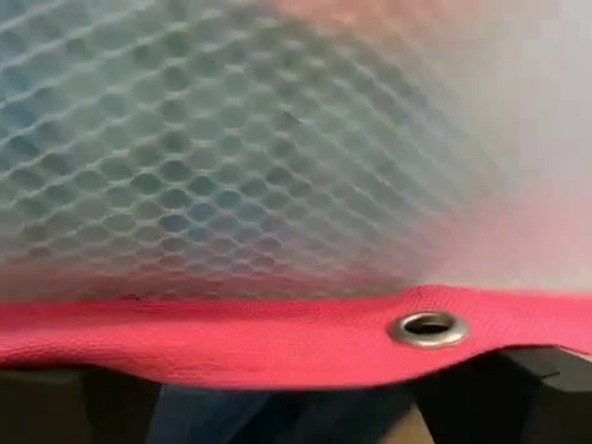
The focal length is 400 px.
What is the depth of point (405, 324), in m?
0.07
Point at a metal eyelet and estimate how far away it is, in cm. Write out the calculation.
Position in the image: (426, 328)
Edge pixels: (390, 329), (469, 329)
Apparent size = 469 - 390 = 79 px
Physical size ≈ 1.4 cm
Depth = focal length · physical size / apparent size = 400 · 1.4 / 79 = 7.1 cm
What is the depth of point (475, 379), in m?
0.07
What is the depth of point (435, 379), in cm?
8.2
